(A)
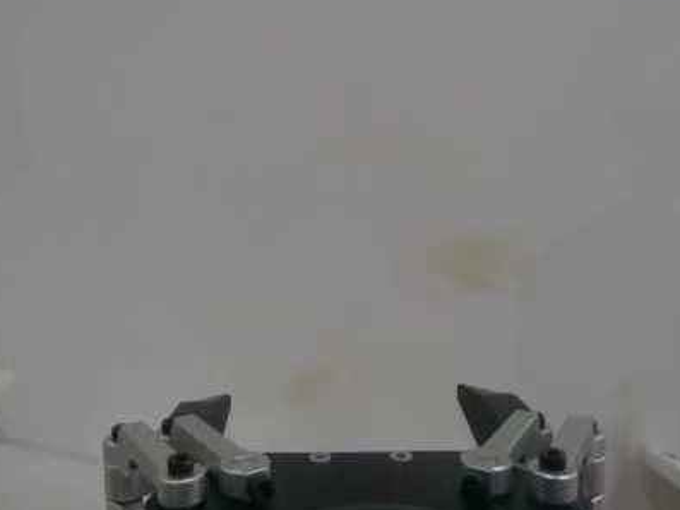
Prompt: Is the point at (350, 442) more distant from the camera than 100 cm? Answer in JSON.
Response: {"result": false}

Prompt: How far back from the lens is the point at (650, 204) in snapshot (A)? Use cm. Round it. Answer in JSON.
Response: {"result_cm": 66}

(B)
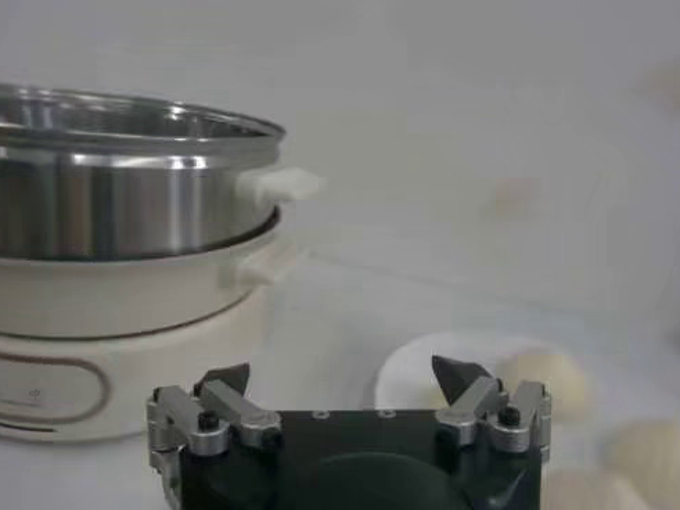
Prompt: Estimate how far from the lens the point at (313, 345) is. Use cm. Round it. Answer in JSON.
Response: {"result_cm": 51}

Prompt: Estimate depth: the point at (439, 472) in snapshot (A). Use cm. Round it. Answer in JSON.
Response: {"result_cm": 16}

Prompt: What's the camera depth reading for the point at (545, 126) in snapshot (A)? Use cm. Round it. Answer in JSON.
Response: {"result_cm": 65}

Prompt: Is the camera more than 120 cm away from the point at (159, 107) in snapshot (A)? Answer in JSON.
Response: {"result": false}

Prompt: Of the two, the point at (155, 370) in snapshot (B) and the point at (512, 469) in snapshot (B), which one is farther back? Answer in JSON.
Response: {"result": "point at (155, 370) in snapshot (B)"}

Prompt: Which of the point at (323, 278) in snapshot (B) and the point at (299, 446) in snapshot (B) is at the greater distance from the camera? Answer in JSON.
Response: {"result": "point at (323, 278) in snapshot (B)"}

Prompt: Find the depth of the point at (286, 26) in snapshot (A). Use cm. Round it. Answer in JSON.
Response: {"result_cm": 65}

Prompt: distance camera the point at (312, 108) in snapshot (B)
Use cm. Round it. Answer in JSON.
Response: {"result_cm": 66}

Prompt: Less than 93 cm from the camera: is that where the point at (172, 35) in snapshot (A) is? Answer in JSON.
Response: {"result": true}

